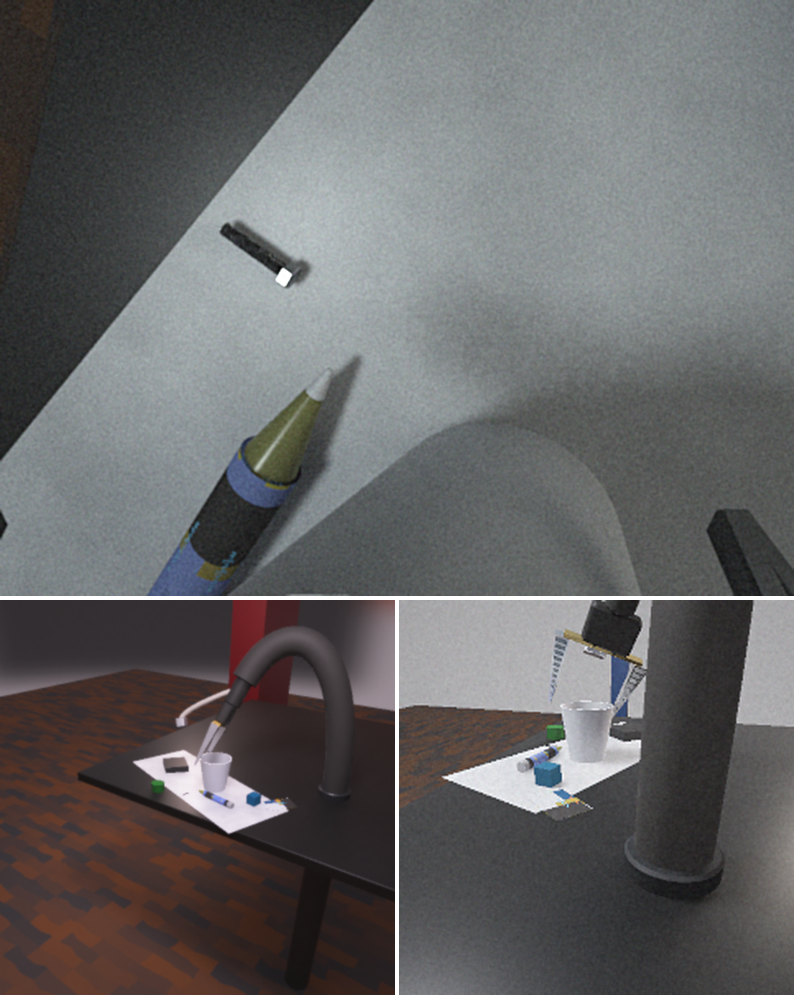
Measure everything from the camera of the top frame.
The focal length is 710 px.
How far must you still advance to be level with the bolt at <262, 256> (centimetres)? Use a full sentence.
The forward offset of the bolt at <262, 256> from the gripper's fingertips along the gripper's axis is 8.8 centimetres.

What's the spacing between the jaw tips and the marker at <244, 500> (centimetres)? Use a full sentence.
Measured at the fingertips, my distance to the marker at <244, 500> is 8.7 centimetres.

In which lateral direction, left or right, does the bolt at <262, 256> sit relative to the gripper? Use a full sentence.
Relative to the gripper, the bolt at <262, 256> is on the left.

